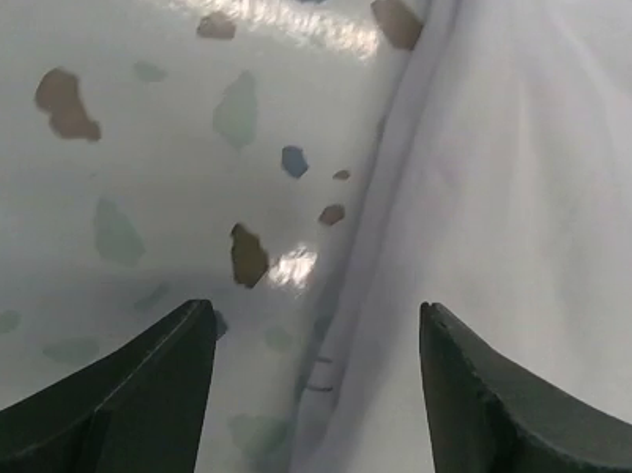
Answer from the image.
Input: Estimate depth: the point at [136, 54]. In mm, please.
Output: about 157 mm
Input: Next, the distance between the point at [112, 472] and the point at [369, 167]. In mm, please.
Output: about 124 mm
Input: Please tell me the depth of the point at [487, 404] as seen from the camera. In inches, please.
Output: about 3.4 in
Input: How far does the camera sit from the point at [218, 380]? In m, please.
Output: about 0.188 m
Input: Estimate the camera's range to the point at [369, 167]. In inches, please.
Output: about 7.4 in
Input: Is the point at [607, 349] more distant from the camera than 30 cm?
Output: no
